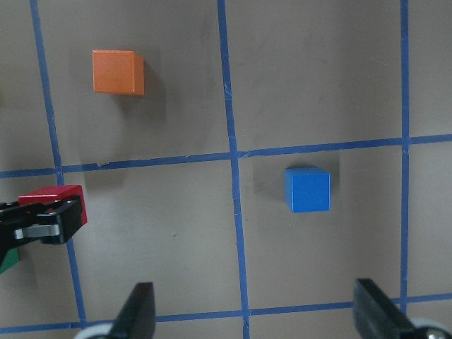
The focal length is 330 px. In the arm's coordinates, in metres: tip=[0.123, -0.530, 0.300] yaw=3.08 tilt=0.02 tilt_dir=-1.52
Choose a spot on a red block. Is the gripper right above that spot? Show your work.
Red block: at (51, 193)
Going straight down, the gripper lands at: (237, 190)
Gap right in the image ≈ -0.207 m
Gap up in the image ≈ 0.015 m
Image right, in the arm's axes = (cos(yaw), sin(yaw)) = (cos(3.08), sin(3.08)) = (-0.998, 0.062)
Image up, in the arm's axes = (-sin(yaw), cos(yaw)) = (-0.062, -0.998)
Move = gap right × image right + gap up × image up = -0.207 × (-0.998, 0.062) + 0.015 × (-0.062, -0.998) = (0.206, -0.028) m
Target = tip + move = (0.123, -0.530) + (0.206, -0.028) = (0.329, -0.558) m
Length of the move = √(0.206² + (-0.028)²) = 0.208 m
Lined up (within 0.02 m)? 0.208 ≥ 0.02, so no
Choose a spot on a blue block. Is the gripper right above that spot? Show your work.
Blue block: at (306, 183)
Going straight down, the gripper lands at: (237, 190)
Gap right in the image ≈ 0.086 m
Gap up in the image ≈ 0.014 m
Image right, in the arm's axes = (cos(yaw), sin(yaw)) = (cos(3.08), sin(3.08)) = (-0.998, 0.062)
Image up, in the arm's axes = (-sin(yaw), cos(yaw)) = (-0.062, -0.998)
Move = gap right × image right + gap up × image up = 0.086 × (-0.998, 0.062) + 0.014 × (-0.062, -0.998) = (-0.087, -0.009) m
Target = tip + move = (0.123, -0.530) + (-0.087, -0.009) = (0.036, -0.539) m
Length of the move = √((-0.087)² + (-0.009)²) = 0.087 m
Lined up (within 0.02 m)? 0.087 ≥ 0.02, so no
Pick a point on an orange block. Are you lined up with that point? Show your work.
Orange block: at (118, 70)
Going straight down, the gripper lands at: (237, 190)
Gap right in the image ≈ -0.141 m
Gap up in the image ≈ 0.156 m
Image right, in the arm's axes = (cos(yaw), sin(yaw)) = (cos(3.08), sin(3.08)) = (-0.998, 0.062)
Image up, in the arm's axes = (-sin(yaw), cos(yaw)) = (-0.062, -0.998)
Move = gap right × image right + gap up × image up = -0.141 × (-0.998, 0.062) + 0.156 × (-0.062, -0.998) = (0.131, -0.164) m
Target = tip + move = (0.123, -0.530) + (0.131, -0.164) = (0.254, -0.694) m
Length of the move = √(0.131² + (-0.164)²) = 0.210 m
Lined up (within 0.02 m)? 0.210 ≥ 0.02, so no
